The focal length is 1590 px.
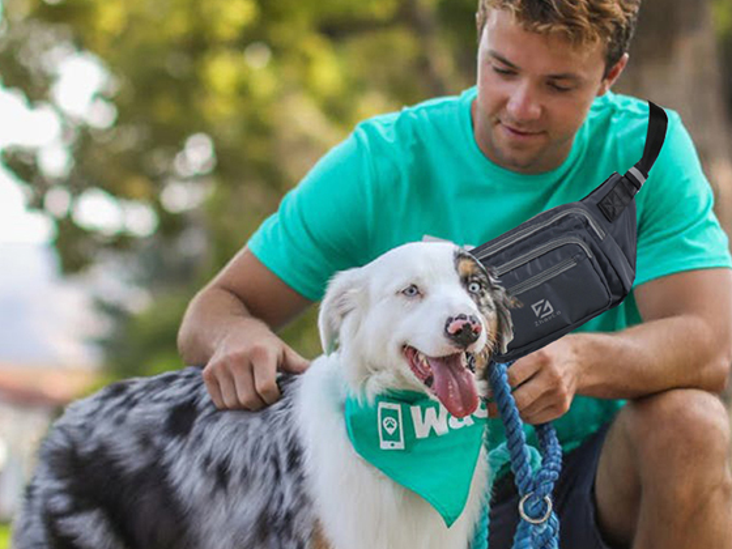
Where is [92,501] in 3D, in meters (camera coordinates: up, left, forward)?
(-0.66, 0.79, 4.56)

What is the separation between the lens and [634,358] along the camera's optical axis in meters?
4.27

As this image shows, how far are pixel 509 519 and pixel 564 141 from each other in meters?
1.11

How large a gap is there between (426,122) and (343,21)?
2079 centimetres

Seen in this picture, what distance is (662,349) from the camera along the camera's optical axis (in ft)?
14.2

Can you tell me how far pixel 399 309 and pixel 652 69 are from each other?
10494 mm

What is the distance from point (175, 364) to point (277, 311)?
20.6m

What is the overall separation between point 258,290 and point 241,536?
781 millimetres

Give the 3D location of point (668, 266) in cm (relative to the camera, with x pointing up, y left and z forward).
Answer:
(2, -87, 456)

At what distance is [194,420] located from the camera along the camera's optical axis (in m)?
4.45

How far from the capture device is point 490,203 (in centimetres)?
463

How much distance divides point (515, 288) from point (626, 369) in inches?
16.0

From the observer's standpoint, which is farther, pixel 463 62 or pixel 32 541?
pixel 463 62

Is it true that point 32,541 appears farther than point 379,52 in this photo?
No

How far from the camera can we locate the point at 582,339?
13.7 feet

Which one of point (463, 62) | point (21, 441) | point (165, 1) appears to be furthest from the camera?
point (21, 441)

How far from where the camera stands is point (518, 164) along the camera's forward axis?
4581 mm

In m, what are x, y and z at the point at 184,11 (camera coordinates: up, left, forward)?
(4.24, 2.92, 25.60)

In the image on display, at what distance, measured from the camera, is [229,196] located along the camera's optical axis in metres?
32.4

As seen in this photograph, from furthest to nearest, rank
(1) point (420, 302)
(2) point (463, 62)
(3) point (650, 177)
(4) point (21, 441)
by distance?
(4) point (21, 441) > (2) point (463, 62) > (3) point (650, 177) > (1) point (420, 302)

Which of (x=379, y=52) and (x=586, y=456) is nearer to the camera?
(x=586, y=456)

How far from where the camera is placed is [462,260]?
393 centimetres

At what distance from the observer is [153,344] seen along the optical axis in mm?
43391
